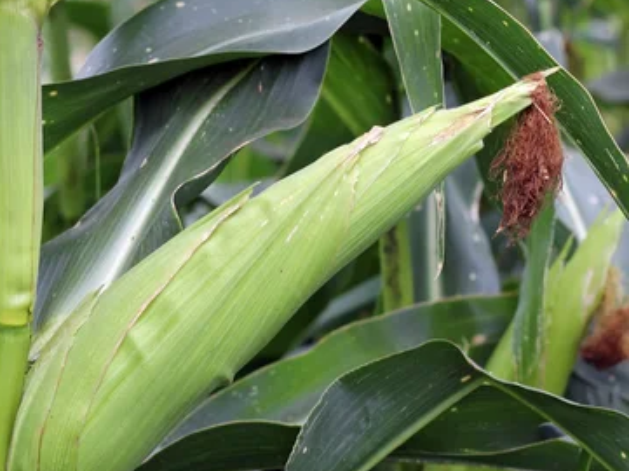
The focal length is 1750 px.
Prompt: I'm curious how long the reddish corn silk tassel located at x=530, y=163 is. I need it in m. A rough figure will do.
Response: 0.07 m.

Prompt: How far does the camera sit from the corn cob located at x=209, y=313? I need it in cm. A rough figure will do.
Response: 67 cm.

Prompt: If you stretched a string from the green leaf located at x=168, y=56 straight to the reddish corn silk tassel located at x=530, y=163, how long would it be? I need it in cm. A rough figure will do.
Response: 20 cm.

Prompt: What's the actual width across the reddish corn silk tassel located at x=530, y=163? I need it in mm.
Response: 27 mm.

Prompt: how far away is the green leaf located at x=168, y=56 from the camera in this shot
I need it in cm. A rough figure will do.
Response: 81 cm.

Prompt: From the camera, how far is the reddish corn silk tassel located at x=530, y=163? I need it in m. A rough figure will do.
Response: 0.70 m.

